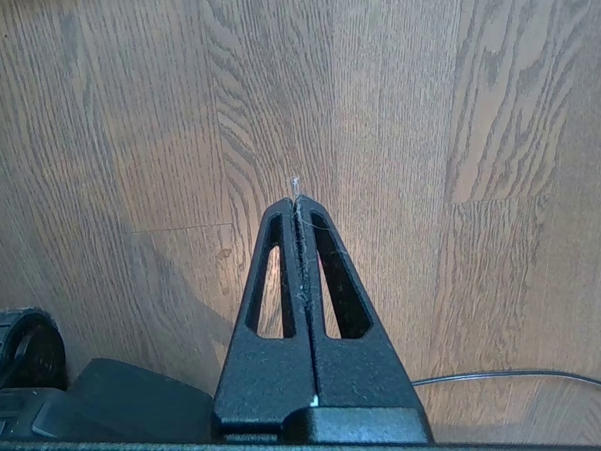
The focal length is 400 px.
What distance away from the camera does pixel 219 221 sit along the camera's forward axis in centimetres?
47.2

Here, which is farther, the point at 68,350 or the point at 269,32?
the point at 68,350

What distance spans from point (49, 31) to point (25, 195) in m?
0.18

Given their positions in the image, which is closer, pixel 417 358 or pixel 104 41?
pixel 104 41

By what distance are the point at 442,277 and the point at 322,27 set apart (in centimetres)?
32.6

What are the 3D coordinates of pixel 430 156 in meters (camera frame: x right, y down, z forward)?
(0.141, -0.076, 0.459)

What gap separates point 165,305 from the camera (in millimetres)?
513

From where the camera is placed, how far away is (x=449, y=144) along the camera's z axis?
455 mm

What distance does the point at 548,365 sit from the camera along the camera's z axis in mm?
597

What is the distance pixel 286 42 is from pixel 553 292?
0.46m

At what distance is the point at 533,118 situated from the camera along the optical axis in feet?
1.49

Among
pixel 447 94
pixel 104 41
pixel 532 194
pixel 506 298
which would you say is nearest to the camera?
pixel 104 41

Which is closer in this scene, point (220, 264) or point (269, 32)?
point (269, 32)

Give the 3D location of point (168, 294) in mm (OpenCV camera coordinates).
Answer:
(-172, 89, 507)

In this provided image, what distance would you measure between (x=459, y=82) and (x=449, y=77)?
12 mm

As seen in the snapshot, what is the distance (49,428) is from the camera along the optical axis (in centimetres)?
32.6

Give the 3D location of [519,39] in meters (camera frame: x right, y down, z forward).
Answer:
(0.216, -0.184, 0.422)

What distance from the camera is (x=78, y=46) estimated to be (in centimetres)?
38.5

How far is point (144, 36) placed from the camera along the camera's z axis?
15.28 inches

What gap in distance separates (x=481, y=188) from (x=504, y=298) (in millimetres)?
159

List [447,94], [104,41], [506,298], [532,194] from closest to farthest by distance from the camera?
1. [104,41]
2. [447,94]
3. [532,194]
4. [506,298]

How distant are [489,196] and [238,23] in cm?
33.4

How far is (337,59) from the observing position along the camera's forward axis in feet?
1.35
